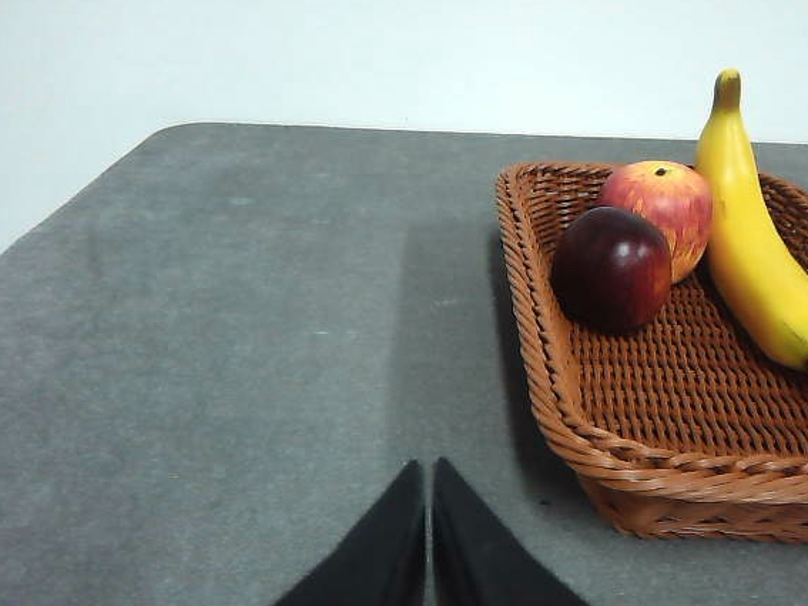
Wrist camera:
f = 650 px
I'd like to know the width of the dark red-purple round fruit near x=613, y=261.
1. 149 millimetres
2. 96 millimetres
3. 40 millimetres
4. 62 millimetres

4.

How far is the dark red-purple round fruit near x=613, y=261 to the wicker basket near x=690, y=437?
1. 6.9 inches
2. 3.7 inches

2.

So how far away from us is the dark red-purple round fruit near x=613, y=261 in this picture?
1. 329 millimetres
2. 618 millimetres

1.

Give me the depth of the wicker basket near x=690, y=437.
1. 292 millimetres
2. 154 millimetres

1.

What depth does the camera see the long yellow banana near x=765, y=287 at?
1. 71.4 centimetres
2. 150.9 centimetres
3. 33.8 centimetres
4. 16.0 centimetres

3.

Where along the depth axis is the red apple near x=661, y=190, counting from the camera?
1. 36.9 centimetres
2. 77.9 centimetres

1.

